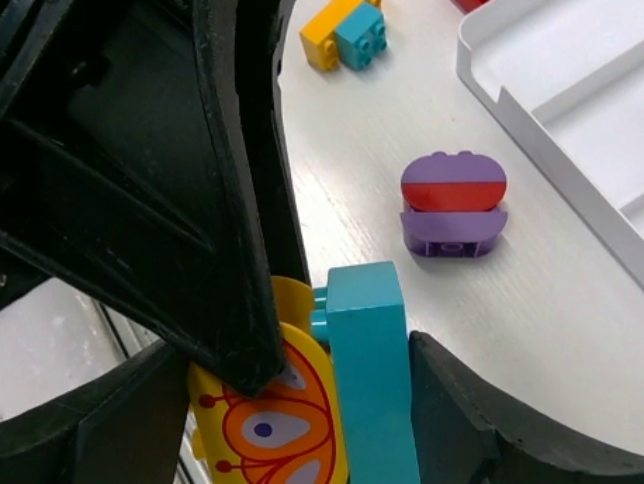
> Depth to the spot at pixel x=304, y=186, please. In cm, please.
The camera is separated from the spot at pixel x=304, y=186 by 39.1 cm.
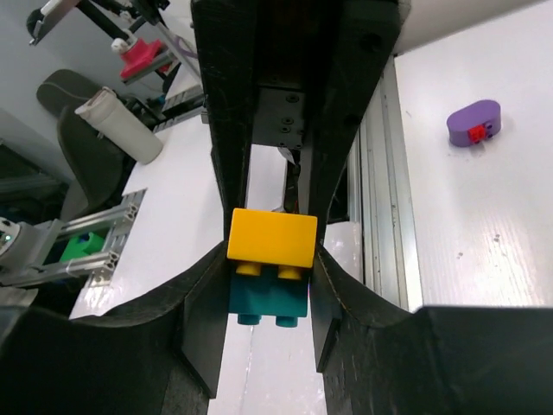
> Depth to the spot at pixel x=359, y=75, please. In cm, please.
The camera is separated from the spot at pixel x=359, y=75 by 13.1 cm.
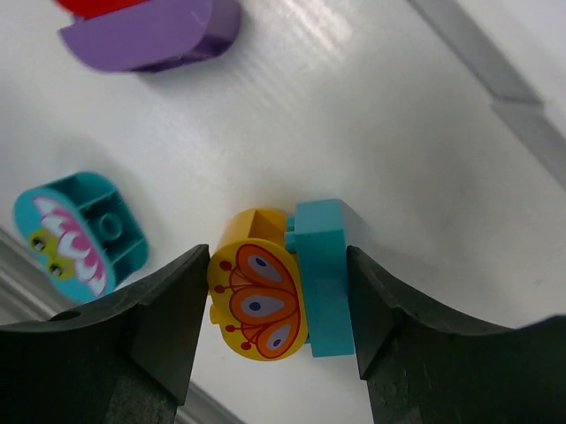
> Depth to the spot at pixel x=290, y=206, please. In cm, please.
The camera is separated from the spot at pixel x=290, y=206 by 16.9 cm.
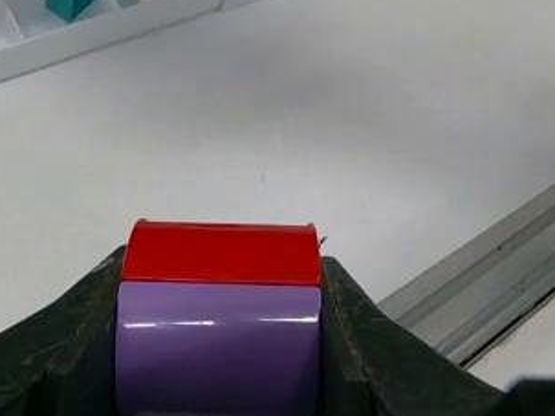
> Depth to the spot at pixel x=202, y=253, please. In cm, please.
The camera is separated from the spot at pixel x=202, y=253 by 12.0 cm.
